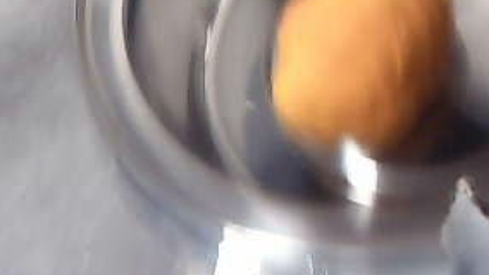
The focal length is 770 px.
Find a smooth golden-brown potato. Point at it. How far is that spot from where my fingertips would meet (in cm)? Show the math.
Where the fingertips would meet: pixel (176, 209), depth: about 13.4 cm
Smooth golden-brown potato: pixel (364, 48), depth: about 28.5 cm
Forward = object depth - fingertip depth = 28.5 - 13.4 = 15.1 cm
Right of the fingertips: about 6.9 cm
Down from the fingertips: about -3.0 cm
Distance = sqrt(forward^2 + right^2 + down^2) = sqrt(15.1^2 + 6.9^2 + (-3.0)^2) = 16.9 cm
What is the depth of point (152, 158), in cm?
27.2
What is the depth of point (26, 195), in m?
0.45
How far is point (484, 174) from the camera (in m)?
0.31
